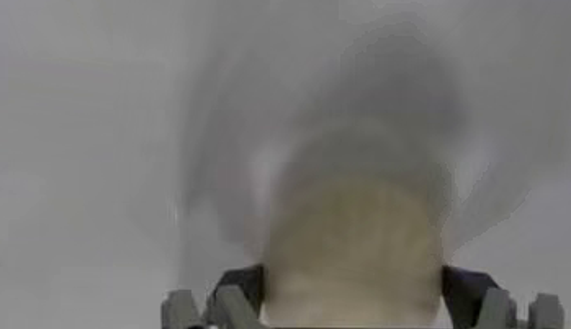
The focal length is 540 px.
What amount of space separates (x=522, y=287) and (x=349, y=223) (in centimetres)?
8.9

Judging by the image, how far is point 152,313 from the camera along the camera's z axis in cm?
26.0

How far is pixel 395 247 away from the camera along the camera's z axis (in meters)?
0.224

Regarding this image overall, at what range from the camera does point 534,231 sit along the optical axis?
0.237 metres

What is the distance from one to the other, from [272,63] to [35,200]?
0.131m

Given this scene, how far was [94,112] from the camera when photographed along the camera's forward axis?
253 millimetres

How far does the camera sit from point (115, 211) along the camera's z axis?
25.7 centimetres

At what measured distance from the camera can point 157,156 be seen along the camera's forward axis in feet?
0.828

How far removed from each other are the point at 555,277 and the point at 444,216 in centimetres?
5.9

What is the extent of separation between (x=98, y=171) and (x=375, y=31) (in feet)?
0.464

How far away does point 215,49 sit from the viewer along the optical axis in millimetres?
245

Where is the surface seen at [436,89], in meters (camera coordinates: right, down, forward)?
(0.067, -0.033, 0.232)

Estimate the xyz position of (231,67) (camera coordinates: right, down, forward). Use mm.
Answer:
(-22, -40, 221)

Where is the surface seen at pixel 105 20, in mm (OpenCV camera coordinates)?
(-81, -66, 249)

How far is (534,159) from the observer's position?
0.764 ft

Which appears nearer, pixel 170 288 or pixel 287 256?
pixel 287 256

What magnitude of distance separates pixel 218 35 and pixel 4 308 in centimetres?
16.5

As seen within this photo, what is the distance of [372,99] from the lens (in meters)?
0.233

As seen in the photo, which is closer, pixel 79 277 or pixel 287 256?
pixel 287 256

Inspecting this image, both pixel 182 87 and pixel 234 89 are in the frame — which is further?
pixel 182 87

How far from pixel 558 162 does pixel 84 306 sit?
23.0 cm
